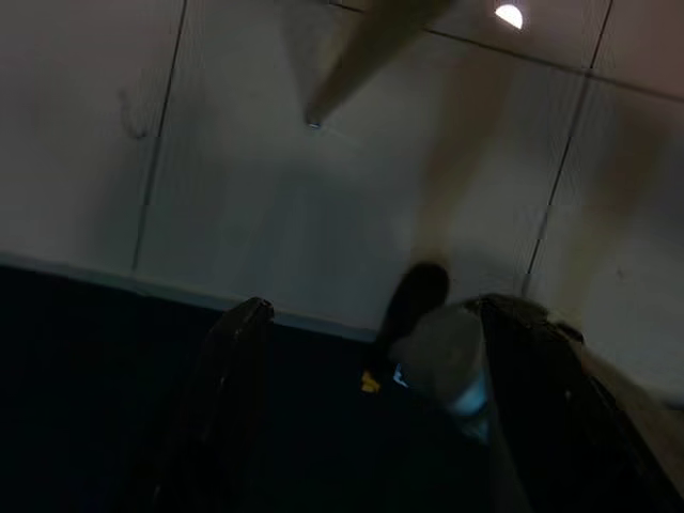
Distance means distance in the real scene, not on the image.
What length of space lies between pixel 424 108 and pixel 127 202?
42.7cm

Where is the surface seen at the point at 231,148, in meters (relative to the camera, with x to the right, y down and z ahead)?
(-0.155, -0.146, 0.591)

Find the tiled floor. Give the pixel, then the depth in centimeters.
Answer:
[266, 160], 59.3 centimeters

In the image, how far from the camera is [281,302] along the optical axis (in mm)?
613

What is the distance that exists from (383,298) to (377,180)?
16.7 cm

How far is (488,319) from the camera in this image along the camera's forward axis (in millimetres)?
107

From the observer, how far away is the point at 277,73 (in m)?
0.58

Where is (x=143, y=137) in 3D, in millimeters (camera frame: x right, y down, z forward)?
(-272, -159, 585)

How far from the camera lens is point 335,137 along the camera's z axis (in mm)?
594

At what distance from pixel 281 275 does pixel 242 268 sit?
0.06m

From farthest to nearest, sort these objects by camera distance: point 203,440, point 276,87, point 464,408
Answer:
1. point 276,87
2. point 464,408
3. point 203,440

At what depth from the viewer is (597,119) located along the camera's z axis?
24.59 inches

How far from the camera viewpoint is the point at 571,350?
0.08m

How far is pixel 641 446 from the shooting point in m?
0.07

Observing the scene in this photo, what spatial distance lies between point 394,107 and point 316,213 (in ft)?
0.59

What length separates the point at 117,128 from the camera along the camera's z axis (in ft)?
1.91

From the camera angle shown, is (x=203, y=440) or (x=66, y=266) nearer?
(x=203, y=440)

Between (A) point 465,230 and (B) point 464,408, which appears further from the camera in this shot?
(A) point 465,230
